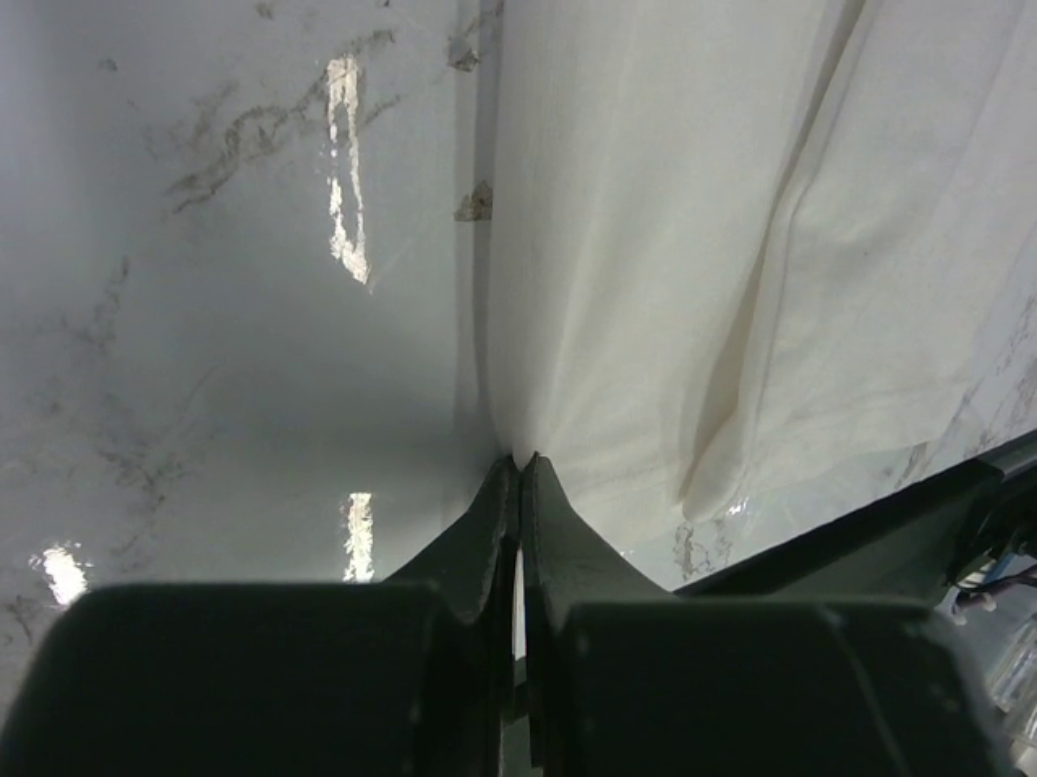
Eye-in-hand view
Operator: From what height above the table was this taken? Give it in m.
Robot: 0.103
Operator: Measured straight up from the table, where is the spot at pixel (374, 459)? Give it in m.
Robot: 0.000
